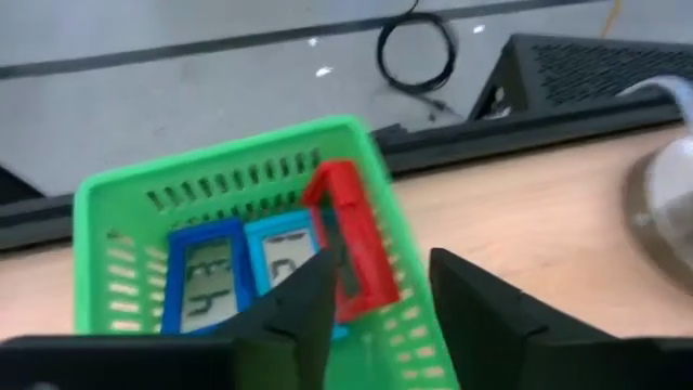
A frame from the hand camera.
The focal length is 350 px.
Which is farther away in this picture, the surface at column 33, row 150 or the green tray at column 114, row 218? The surface at column 33, row 150.
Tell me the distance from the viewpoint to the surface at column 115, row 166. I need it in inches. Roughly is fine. 46 inches.
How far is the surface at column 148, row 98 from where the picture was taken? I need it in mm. 1290 millimetres.
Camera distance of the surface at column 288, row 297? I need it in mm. 72 millimetres.
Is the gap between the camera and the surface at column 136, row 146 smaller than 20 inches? No.
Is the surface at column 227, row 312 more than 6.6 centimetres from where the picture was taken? Yes.
